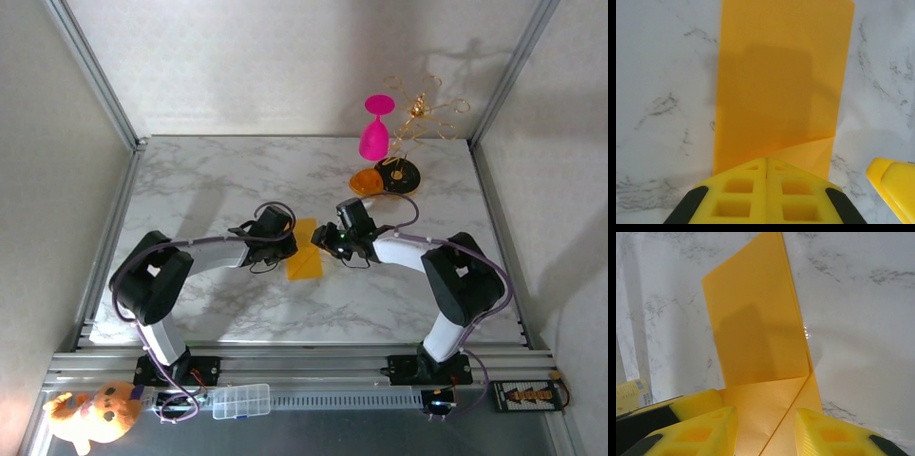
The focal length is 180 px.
Which object has the greater depth, the paper near x=779, y=80 or the spot at x=658, y=171?
the paper near x=779, y=80
What's the distance to the spot at x=766, y=31 from the camera position (centimetres)? Roughly is fine.
11 cm
what depth is the spot at x=717, y=116 at
Give it in centimetres. Roughly is fine.
10 cm
Tell me the distance from the viewpoint to the spot at x=897, y=99. Give it in centimetres. Roughly is fine.
19 cm
